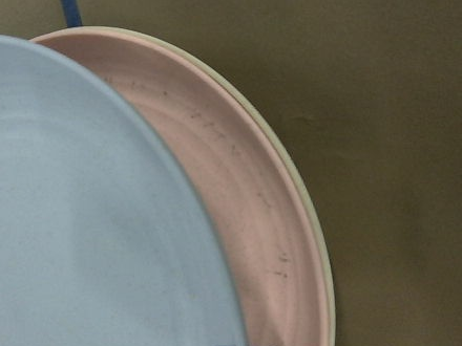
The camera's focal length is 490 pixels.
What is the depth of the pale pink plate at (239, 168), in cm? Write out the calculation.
Real size ≈ 15.1 cm
Edge pixels: (112, 28), (333, 338)
Apparent size = sqrt((333 - 112)^2 + (338 - 28)^2) = 381 px
Depth = focal length * real size / apparent size = 490 * 15.1 / 381 = 19.4 cm
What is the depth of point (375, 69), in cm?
19.0
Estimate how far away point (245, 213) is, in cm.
20.1
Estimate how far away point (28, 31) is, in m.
0.27
